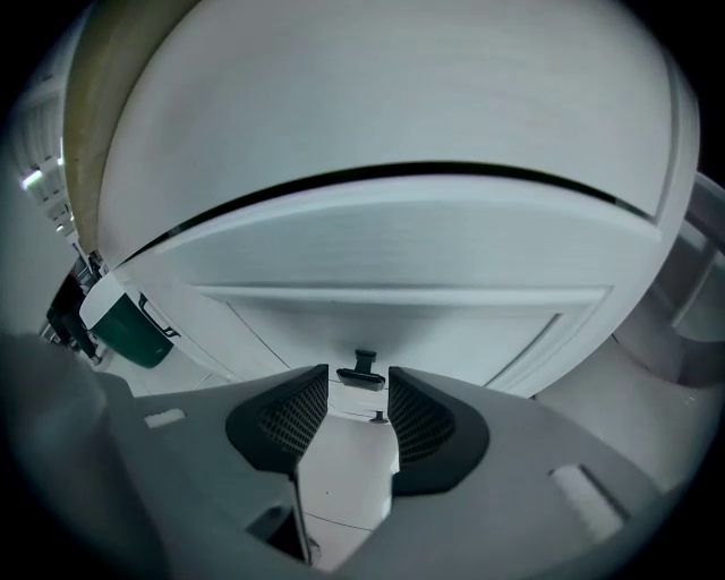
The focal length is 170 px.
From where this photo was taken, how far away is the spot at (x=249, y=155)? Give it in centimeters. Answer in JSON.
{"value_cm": 4.8}
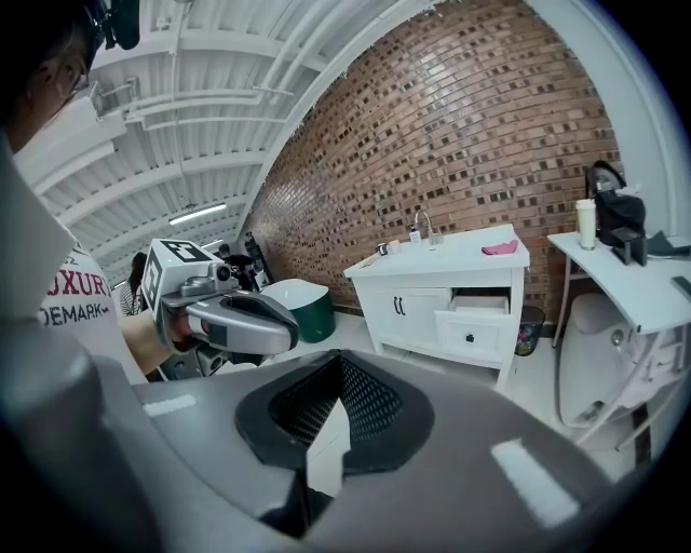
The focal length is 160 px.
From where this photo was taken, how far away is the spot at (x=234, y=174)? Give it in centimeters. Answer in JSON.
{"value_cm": 283.1}
